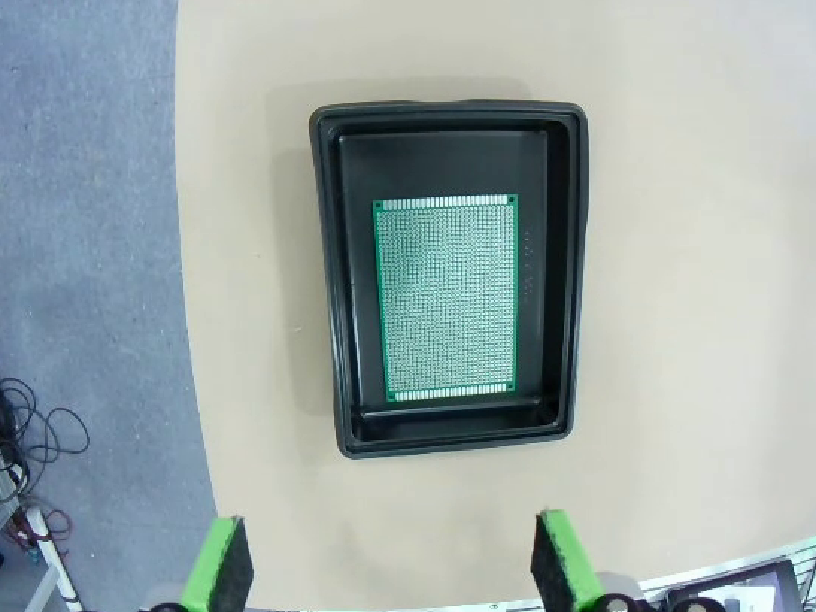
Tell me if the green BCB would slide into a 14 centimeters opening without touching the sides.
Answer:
Yep.
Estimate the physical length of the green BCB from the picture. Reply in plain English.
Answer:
About 12 centimeters, I think.
